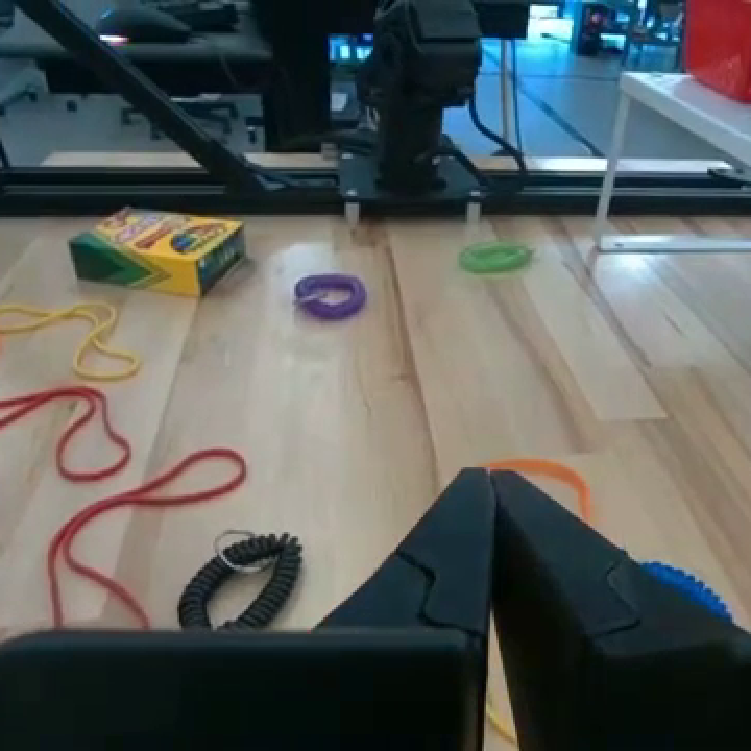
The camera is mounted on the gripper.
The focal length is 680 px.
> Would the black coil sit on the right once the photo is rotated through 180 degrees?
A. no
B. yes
B.
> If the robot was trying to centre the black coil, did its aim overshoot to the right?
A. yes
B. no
A.
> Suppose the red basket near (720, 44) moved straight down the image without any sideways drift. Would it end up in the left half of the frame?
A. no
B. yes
A.
